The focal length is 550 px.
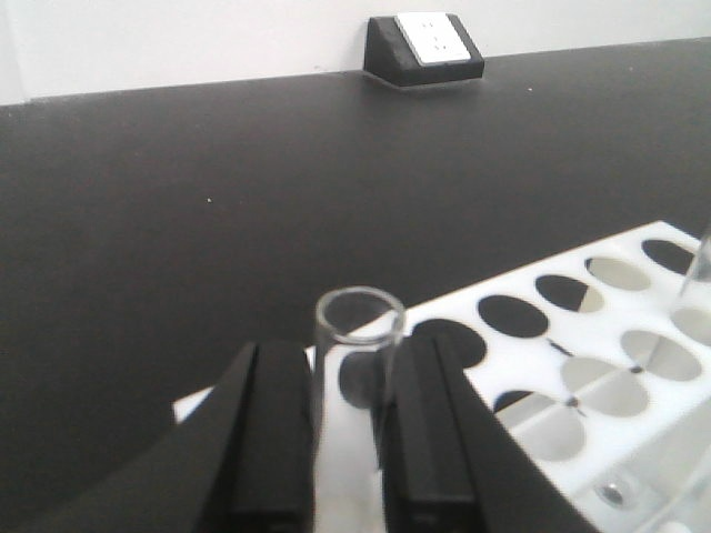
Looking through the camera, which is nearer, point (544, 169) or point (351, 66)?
point (544, 169)

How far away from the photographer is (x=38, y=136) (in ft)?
1.650

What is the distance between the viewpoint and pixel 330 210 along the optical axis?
0.431 metres

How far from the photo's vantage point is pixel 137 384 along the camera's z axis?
0.882 ft

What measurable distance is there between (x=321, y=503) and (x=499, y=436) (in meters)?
0.044

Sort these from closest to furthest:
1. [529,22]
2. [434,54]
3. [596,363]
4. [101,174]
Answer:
[596,363], [101,174], [434,54], [529,22]

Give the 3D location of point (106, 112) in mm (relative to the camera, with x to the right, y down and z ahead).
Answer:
(-242, -134, 563)

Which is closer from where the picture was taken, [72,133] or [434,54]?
[72,133]

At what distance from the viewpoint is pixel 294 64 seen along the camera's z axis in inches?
28.38

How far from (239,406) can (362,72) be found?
72.7 centimetres

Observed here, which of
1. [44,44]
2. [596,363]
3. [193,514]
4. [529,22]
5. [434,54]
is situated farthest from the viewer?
[529,22]

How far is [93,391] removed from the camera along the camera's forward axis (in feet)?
0.863

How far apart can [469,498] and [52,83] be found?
639 millimetres

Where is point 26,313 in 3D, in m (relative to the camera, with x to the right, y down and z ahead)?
(-0.175, 0.038, 0.304)

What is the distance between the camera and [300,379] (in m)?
0.100

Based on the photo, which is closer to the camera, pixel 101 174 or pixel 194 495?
pixel 194 495

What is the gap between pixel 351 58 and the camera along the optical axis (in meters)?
0.762

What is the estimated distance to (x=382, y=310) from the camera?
103mm

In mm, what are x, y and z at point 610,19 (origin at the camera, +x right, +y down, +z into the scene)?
(485, -409, 1005)

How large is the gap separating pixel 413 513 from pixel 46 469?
21.3 cm

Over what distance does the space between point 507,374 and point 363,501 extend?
72 mm

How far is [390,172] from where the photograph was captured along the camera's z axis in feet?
1.634

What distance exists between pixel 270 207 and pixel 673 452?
303mm
